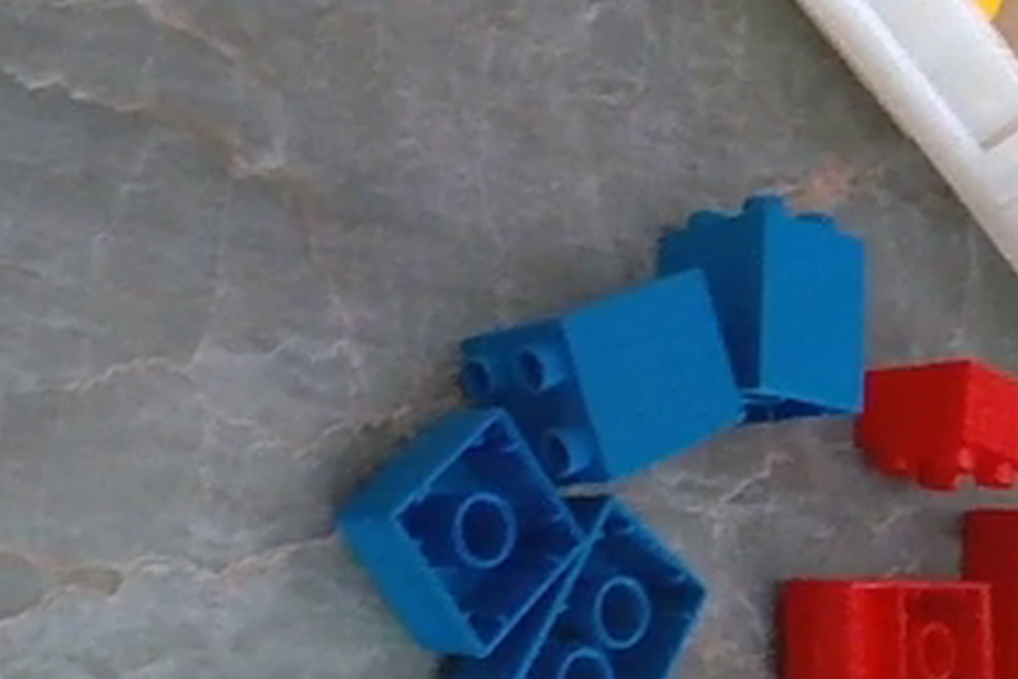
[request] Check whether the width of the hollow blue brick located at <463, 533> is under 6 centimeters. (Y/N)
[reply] Y
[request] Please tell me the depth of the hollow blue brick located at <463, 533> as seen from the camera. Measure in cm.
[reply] approx. 25.1 centimeters
